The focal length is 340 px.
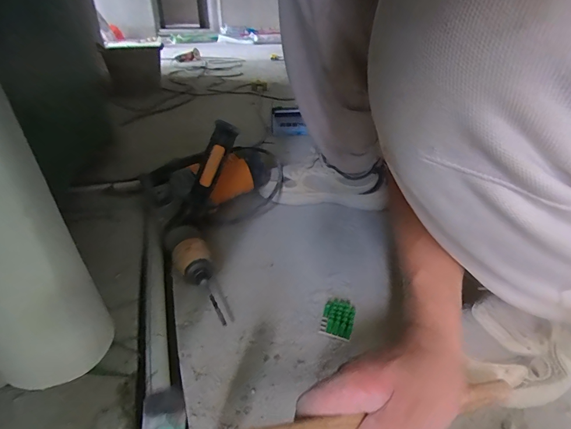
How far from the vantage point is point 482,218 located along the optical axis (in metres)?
0.162

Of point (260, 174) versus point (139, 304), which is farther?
point (260, 174)

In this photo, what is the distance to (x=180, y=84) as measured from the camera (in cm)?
183.7

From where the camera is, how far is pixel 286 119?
1052 millimetres

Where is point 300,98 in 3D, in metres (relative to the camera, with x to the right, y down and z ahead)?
(0.023, -0.180, 0.522)

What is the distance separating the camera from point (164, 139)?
132.4 centimetres

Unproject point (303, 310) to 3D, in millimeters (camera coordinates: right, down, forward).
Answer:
(25, 132, 466)

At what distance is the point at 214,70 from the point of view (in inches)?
93.96

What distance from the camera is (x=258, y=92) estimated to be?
1.756m

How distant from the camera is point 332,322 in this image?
1.375 ft

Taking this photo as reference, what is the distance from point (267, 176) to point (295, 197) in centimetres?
7.4

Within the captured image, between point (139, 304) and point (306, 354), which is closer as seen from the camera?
point (306, 354)

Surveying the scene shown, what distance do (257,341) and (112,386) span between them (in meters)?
0.167

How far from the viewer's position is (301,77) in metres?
0.505

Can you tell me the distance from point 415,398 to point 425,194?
14.9 cm

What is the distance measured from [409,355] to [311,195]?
483 millimetres

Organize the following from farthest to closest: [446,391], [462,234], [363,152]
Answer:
1. [363,152]
2. [446,391]
3. [462,234]

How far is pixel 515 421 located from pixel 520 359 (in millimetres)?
62

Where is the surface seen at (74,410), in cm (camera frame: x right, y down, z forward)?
(-22.2, 20.6, 35.5)

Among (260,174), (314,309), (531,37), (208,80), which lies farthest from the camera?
(208,80)

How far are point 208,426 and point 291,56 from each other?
0.481 metres

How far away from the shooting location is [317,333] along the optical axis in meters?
0.434

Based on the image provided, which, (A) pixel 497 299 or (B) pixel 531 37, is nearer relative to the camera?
(B) pixel 531 37
